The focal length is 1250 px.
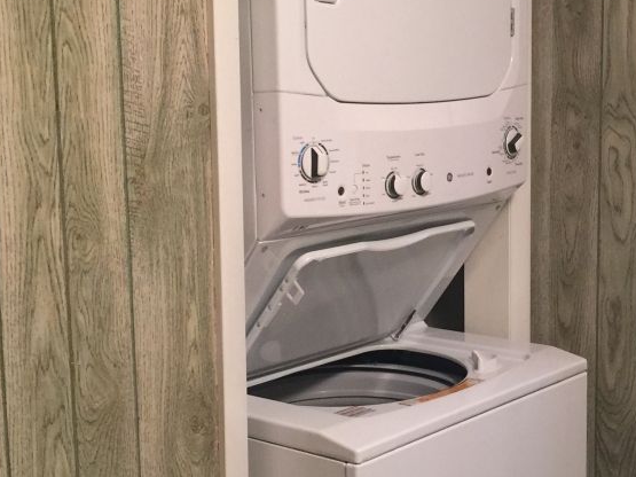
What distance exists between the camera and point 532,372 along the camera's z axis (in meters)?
2.23

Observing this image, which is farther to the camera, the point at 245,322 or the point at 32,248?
the point at 245,322

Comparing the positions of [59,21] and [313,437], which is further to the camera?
[313,437]

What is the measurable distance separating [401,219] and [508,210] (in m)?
0.35

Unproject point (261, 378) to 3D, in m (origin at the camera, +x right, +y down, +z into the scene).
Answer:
(-0.10, 0.25, 2.22)

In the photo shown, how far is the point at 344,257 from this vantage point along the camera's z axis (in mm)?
2109

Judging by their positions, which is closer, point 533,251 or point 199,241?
point 199,241

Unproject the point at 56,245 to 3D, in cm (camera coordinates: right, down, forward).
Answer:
(-33, 1, 165)

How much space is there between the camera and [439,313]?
2752 millimetres

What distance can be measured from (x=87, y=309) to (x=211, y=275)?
211 millimetres

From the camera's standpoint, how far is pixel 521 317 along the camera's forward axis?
2.50 m

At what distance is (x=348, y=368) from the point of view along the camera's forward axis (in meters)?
2.40

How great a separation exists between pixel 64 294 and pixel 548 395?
3.14 ft

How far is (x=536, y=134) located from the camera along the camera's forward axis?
2628 millimetres

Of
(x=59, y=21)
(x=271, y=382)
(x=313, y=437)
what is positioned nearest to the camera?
(x=59, y=21)

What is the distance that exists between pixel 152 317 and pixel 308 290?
41 centimetres

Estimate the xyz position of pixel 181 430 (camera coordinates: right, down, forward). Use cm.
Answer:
(-19, 27, 183)

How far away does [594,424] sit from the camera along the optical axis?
8.60ft

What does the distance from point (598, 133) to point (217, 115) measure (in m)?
1.02

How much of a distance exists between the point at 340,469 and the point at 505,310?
27.9 inches

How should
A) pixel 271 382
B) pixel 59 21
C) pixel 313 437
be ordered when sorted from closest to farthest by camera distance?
pixel 59 21, pixel 313 437, pixel 271 382

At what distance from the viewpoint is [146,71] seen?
1726 millimetres

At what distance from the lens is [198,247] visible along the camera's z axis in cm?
182
